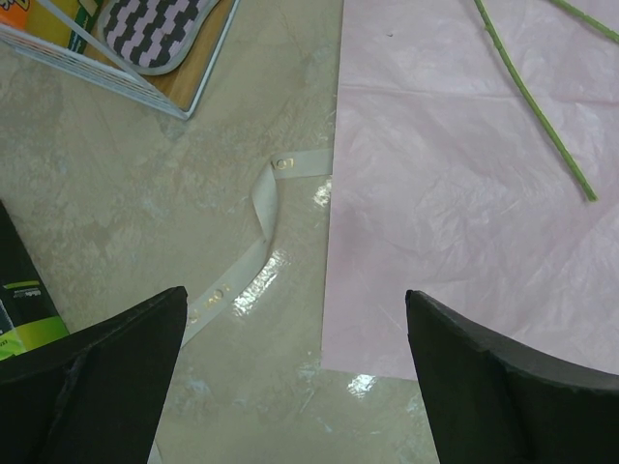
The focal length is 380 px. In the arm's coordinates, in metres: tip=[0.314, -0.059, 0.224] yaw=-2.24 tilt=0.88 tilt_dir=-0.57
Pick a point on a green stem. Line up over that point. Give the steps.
Green stem: at (576, 173)
Where the gripper would land: (329, 268)
Gap right in the picture ~ 0.222 m
Gap up in the picture ~ 0.087 m
Picture right, in the arm's axes = (cos(yaw), sin(yaw)) = (cos(-2.24), sin(-2.24)) = (-0.620, -0.784)
Picture up, in the arm's axes = (-sin(yaw), cos(yaw)) = (0.784, -0.620)
Move = gap right * picture right + gap up * picture up = 0.222 * (-0.620, -0.784) + 0.087 * (0.784, -0.620) = (-0.069, -0.228) m
Goal = tip + move = (0.314, -0.059) + (-0.069, -0.228) = (0.245, -0.287) m
Length of the move = sqrt((-0.069)**2 + (-0.228)**2) = 0.238 m
Lined up to begin with (within 0.02 m)? 0.238 >= 0.02, so no
